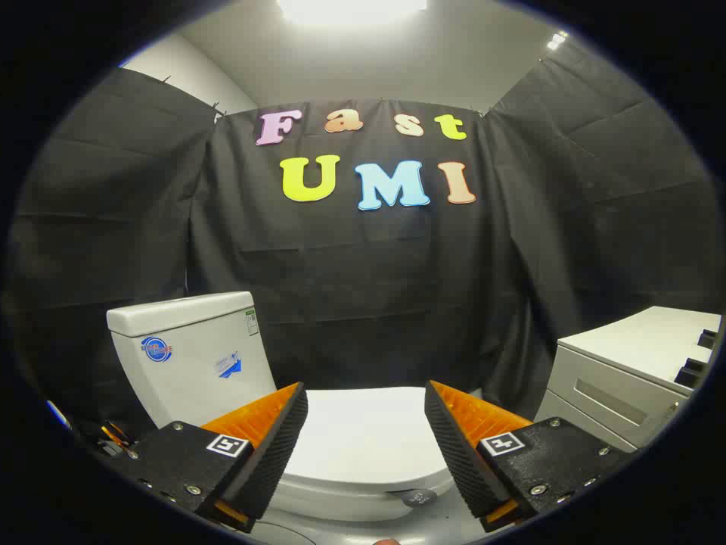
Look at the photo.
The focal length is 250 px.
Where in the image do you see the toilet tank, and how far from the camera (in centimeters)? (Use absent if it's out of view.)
<190, 356>, 32.6 cm
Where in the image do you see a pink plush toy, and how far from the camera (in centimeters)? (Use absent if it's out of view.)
absent
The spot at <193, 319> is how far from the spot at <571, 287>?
117.9 cm
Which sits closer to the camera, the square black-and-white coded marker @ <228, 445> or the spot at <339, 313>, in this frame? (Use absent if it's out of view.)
the square black-and-white coded marker @ <228, 445>
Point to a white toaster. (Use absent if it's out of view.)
absent
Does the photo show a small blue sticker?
yes
